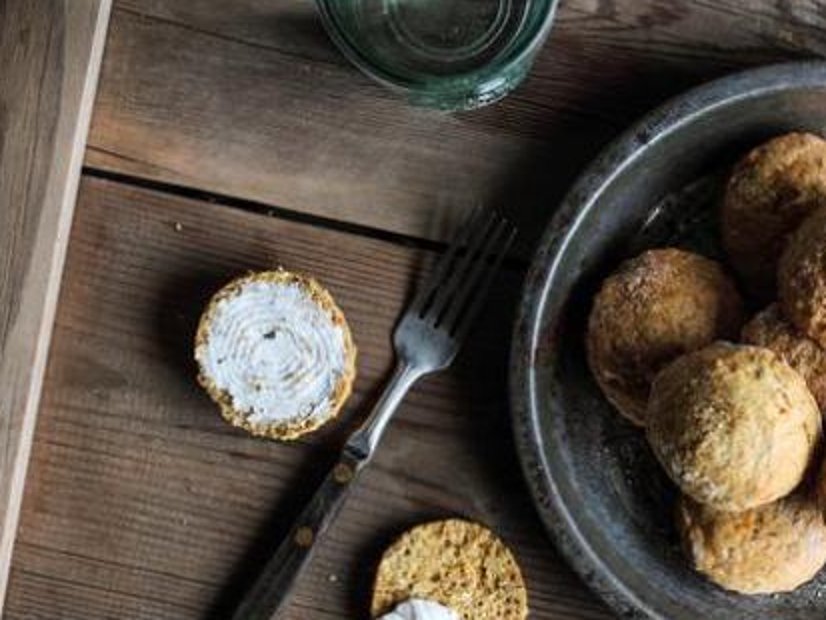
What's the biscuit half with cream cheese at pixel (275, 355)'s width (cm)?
5.9 centimeters or so.
